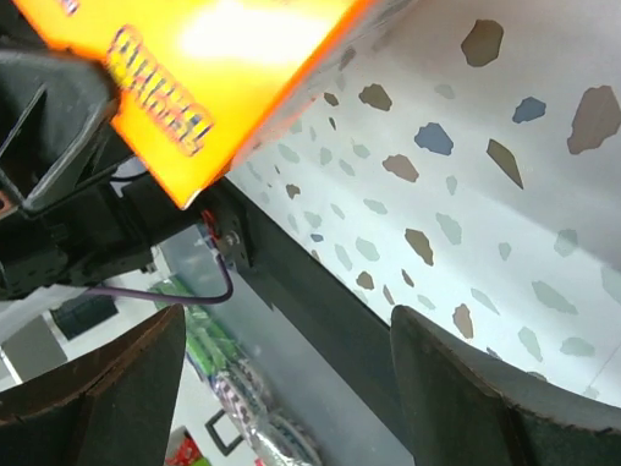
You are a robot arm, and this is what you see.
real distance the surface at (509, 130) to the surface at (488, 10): 4 cm
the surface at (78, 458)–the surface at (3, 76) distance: 16 cm
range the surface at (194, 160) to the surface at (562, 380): 16 cm
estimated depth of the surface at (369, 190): 23 cm
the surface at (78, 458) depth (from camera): 7 cm
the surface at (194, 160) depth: 14 cm
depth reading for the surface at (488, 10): 14 cm
